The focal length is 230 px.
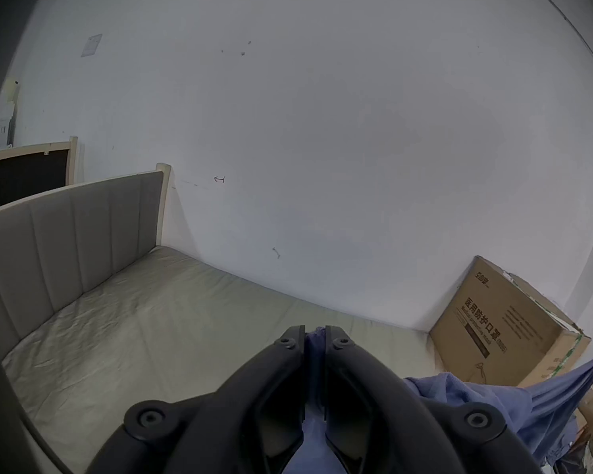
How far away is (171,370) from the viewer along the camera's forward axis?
47.3 cm

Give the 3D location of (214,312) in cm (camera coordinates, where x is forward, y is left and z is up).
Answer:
(74.1, 29.2, -26.6)

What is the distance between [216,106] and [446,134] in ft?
3.104

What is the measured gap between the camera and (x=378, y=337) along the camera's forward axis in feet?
2.907

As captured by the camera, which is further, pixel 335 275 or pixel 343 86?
pixel 335 275

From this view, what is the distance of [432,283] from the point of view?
3.066ft

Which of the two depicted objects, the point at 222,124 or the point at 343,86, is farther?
the point at 222,124

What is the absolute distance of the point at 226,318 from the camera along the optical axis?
737mm

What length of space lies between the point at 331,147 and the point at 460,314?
0.962 metres

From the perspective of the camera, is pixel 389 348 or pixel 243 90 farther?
pixel 389 348

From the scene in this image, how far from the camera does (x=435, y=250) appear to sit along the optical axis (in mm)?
881

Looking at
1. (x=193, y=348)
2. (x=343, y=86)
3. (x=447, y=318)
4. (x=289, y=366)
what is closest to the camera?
(x=289, y=366)

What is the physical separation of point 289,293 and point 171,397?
2.256 ft

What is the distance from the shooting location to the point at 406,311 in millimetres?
995

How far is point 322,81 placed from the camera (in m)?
0.717

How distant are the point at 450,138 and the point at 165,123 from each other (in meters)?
1.230

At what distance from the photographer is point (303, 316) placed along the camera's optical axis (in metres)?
0.886

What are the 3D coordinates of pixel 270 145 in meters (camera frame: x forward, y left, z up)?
(0.823, 0.105, 0.353)

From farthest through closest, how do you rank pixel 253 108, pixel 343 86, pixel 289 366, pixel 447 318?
pixel 447 318, pixel 253 108, pixel 343 86, pixel 289 366

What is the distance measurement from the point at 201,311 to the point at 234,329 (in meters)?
0.135

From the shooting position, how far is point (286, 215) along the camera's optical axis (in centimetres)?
90.6

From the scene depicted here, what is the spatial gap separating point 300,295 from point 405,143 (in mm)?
796

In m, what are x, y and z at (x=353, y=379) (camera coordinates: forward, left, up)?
(0.065, -0.018, -0.048)
